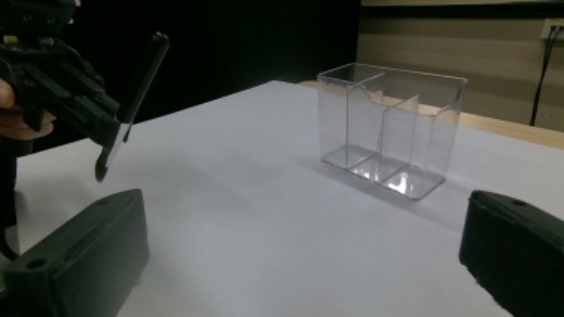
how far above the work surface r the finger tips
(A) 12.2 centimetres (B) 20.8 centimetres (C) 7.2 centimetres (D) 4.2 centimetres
A
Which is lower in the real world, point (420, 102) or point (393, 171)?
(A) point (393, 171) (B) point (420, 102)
A
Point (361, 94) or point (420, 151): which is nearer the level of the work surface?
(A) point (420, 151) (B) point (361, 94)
A
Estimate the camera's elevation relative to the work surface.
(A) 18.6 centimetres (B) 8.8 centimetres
A
